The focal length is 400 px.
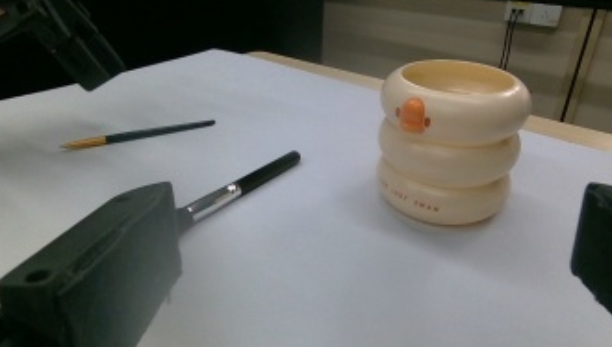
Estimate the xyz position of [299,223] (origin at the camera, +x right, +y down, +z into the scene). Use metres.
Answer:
(-0.004, 0.037, 0.297)

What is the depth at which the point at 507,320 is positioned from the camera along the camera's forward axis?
0.703ft

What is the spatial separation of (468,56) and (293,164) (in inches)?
51.79

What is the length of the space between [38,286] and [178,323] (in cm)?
18.9

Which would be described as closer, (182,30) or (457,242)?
(457,242)

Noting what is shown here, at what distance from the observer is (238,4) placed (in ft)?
3.807

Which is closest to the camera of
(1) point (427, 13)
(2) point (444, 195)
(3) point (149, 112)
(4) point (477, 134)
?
(4) point (477, 134)

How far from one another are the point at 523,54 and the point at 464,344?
1402mm

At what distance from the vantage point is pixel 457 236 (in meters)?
0.275

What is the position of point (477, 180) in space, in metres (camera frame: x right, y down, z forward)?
(0.114, 0.005, 0.259)

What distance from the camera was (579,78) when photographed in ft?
4.132

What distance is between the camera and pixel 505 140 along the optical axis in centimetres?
25.3

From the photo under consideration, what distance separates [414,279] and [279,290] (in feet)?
0.271

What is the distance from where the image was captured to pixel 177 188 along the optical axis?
34.4 centimetres

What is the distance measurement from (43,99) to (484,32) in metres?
1.344

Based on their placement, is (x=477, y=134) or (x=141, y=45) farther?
(x=141, y=45)

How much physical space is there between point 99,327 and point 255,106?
1.468 feet

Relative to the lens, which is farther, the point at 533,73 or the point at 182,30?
the point at 533,73

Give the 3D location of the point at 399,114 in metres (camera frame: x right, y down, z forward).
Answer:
(0.061, -0.038, 0.256)

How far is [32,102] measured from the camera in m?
0.529

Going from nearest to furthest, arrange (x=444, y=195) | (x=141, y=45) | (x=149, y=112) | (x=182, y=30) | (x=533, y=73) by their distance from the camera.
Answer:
(x=444, y=195), (x=149, y=112), (x=141, y=45), (x=182, y=30), (x=533, y=73)

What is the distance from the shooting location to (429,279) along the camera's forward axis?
0.798 ft

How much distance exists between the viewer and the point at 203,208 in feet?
0.992
